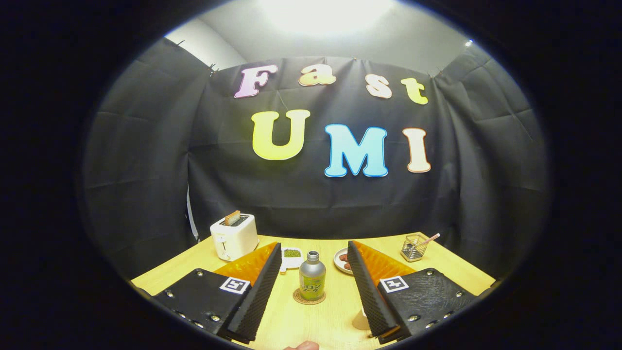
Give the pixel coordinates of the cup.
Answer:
(361,321)

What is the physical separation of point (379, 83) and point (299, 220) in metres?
1.102

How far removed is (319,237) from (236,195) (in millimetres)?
501

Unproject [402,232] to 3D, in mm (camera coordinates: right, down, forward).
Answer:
(514, 348, 809)

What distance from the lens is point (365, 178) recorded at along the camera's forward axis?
31.31 inches

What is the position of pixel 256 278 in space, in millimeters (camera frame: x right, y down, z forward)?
(-38, 72, 79)

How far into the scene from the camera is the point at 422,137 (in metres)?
0.811

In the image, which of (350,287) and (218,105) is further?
(218,105)

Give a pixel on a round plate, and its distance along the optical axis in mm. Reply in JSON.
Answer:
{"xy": [342, 260], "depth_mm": 503}

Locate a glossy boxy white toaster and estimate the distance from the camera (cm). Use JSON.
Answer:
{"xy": [233, 237], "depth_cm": 42.4}

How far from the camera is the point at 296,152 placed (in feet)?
2.542

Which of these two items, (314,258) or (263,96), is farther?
(263,96)

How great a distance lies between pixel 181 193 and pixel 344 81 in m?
1.258

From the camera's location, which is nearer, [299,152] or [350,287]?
[350,287]

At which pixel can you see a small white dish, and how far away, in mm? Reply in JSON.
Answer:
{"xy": [291, 257], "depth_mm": 521}

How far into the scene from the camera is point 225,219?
0.490 metres

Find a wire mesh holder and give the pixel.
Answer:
[414, 247]

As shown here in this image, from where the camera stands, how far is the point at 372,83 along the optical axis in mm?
810

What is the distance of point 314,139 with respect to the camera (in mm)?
783

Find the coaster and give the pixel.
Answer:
[311, 301]

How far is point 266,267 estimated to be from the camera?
97 millimetres

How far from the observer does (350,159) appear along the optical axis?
79.2 centimetres

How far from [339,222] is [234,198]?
0.568 meters
